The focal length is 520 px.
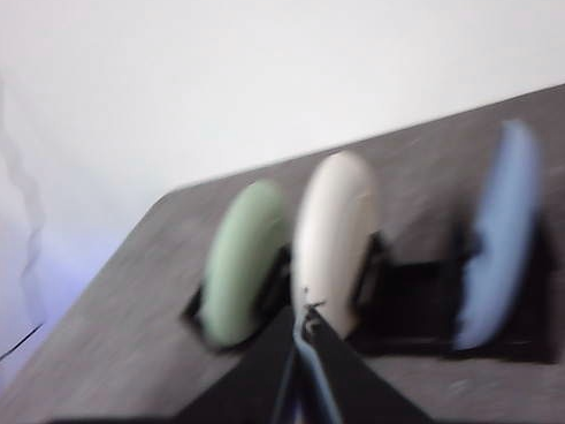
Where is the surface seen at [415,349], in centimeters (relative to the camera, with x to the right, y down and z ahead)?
(12.9, 13.3, 49.6)

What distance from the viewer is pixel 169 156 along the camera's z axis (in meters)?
1.11

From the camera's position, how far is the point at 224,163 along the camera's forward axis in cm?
106.6

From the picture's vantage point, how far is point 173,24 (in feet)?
2.92

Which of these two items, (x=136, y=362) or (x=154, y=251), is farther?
(x=154, y=251)

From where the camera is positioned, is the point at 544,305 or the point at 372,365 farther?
the point at 372,365

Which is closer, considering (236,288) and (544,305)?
(544,305)

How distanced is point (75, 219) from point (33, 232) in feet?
0.69

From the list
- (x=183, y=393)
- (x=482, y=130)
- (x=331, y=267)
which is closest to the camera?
(x=331, y=267)

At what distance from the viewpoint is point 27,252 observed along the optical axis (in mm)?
1558

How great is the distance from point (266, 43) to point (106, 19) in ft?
0.99

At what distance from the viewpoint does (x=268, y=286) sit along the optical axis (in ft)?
2.00

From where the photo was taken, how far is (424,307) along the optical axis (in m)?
0.53

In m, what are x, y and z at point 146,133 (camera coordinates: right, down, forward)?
(-0.280, -0.163, 1.087)

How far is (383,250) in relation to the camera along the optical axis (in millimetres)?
568

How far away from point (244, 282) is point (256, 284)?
0.03m

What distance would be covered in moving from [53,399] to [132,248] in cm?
34.9

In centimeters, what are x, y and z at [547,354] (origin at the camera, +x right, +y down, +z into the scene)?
(21.7, 11.7, 41.8)

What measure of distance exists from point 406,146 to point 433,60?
132mm

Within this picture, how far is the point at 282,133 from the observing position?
37.93 inches

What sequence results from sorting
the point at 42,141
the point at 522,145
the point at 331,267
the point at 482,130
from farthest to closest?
the point at 42,141 > the point at 482,130 > the point at 331,267 > the point at 522,145

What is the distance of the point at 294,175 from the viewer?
93.7 cm

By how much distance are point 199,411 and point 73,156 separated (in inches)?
48.60
